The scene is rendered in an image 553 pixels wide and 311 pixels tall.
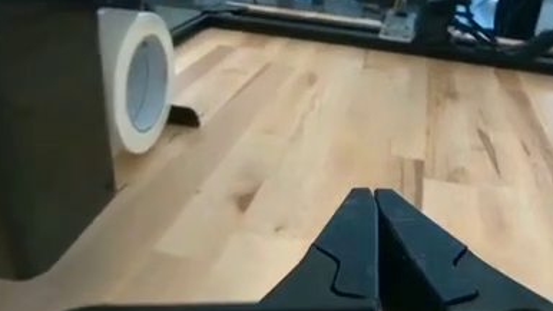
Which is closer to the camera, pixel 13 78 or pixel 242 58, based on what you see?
pixel 13 78

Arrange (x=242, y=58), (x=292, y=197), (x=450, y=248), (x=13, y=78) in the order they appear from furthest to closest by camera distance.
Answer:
(x=242, y=58)
(x=292, y=197)
(x=13, y=78)
(x=450, y=248)

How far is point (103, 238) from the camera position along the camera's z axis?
0.329 m

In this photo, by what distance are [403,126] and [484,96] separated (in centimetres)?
16.2

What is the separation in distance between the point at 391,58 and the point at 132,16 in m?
0.429

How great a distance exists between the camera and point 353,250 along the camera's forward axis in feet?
0.244

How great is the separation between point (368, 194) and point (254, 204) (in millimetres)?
266

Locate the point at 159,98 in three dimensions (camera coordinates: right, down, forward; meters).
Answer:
(-0.103, -0.052, 0.433)

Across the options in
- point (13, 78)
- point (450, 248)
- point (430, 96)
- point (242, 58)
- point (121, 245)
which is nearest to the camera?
point (450, 248)

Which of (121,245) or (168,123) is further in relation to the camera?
(168,123)

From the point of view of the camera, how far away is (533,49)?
652 mm

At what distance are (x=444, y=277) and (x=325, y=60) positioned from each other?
2.015ft

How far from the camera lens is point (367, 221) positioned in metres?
0.085

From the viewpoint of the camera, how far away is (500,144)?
18.04 inches

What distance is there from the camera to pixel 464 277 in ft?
0.210

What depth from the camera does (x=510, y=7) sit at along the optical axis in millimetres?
1087

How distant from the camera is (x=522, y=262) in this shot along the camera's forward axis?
310 millimetres

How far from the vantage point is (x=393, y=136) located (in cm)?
46.7

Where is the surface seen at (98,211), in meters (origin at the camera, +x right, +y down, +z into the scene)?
(-0.097, 0.030, 0.272)

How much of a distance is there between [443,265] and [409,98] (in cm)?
51.3

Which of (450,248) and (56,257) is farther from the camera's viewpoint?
(56,257)

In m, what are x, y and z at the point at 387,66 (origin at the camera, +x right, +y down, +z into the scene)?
(0.161, -0.128, 0.651)

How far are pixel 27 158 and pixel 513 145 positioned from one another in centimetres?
43.2
